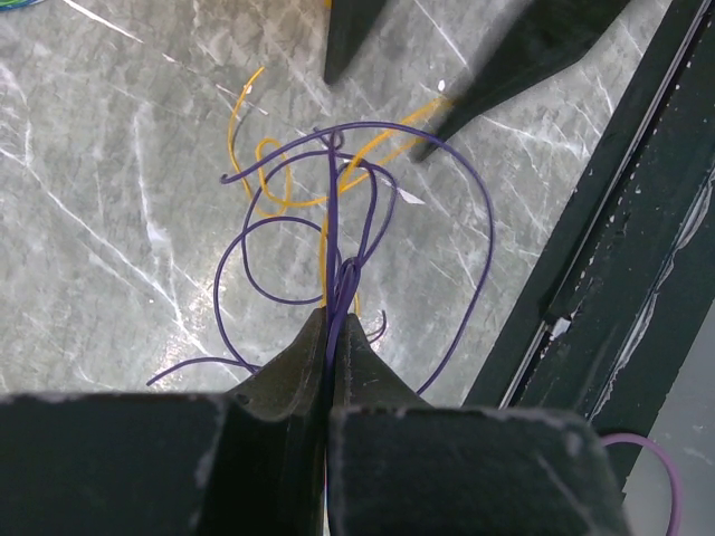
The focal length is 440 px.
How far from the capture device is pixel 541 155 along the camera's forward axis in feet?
1.121

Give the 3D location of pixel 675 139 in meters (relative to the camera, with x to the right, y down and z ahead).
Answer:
(0.262, -0.108, 0.355)

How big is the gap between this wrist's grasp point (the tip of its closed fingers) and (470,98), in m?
0.088

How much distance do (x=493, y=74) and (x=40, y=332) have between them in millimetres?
323

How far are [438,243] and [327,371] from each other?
0.251m

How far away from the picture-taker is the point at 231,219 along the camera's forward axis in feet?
1.023

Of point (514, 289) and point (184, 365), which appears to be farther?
point (514, 289)

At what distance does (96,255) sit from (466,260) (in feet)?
0.877

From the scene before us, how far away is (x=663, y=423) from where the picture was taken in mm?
364

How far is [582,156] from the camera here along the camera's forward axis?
1.137 ft

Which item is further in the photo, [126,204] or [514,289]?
[514,289]

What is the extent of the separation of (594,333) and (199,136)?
13.40 inches

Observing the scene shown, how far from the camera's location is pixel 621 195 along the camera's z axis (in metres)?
0.352

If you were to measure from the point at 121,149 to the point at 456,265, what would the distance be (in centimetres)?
25.5

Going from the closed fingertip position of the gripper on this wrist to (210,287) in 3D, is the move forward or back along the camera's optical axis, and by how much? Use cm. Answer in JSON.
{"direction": "forward", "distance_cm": 16.3}

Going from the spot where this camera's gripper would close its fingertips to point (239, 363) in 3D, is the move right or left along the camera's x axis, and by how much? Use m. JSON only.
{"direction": "left", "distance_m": 0.079}

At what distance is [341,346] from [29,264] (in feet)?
0.943

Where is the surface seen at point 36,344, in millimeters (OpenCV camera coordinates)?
(-220, 51, 298)

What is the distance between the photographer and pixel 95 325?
30.2 centimetres

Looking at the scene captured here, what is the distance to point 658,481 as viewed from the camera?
367 millimetres

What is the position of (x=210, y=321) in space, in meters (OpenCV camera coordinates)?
(-0.104, 0.036, 0.313)

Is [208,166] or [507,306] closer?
[208,166]

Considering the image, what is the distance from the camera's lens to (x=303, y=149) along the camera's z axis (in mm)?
316

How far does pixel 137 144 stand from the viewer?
0.985 feet

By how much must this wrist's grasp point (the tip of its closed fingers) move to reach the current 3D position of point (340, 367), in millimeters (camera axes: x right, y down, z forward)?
(2, 4, -54)
